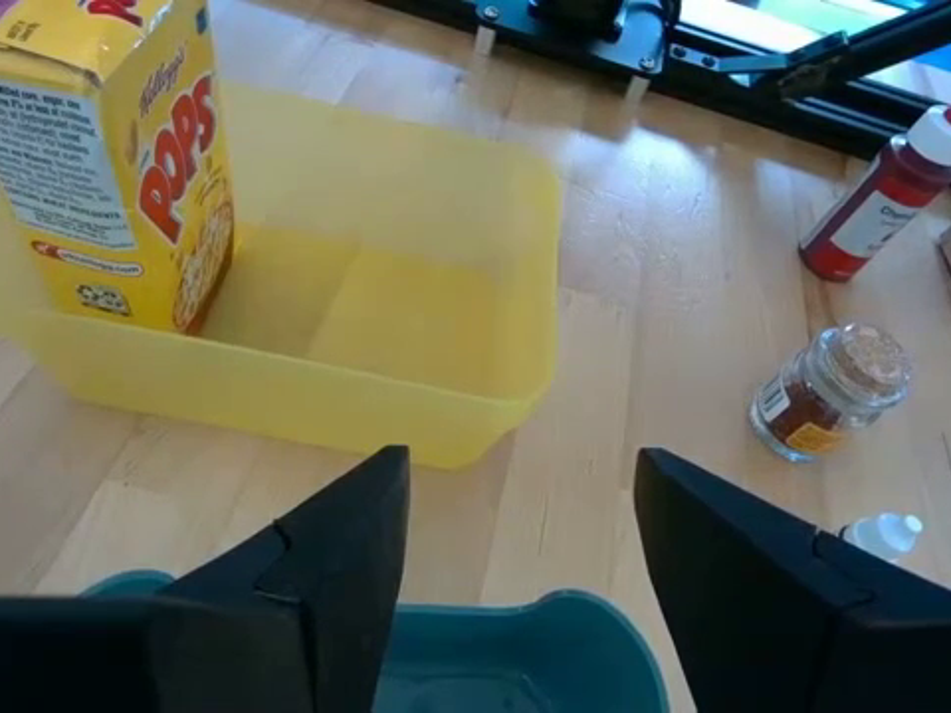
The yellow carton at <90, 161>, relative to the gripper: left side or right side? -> left
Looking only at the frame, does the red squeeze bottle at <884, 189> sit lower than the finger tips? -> no
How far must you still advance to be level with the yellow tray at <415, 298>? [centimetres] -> 19.4 cm
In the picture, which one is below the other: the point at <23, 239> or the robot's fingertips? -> the robot's fingertips
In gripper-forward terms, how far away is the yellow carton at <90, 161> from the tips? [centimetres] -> 8.2 cm
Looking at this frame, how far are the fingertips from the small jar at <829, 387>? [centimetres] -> 20.1 cm
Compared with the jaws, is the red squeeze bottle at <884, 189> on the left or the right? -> right
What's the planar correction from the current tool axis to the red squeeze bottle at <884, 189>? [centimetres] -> 19.9 cm to the right, 2.9 cm up
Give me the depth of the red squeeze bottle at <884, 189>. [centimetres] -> 31.6 cm
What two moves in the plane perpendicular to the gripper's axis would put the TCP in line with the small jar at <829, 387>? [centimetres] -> 13.7 cm to the right, 4.1 cm down
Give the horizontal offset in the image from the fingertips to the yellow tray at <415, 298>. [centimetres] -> 3.2 cm to the left
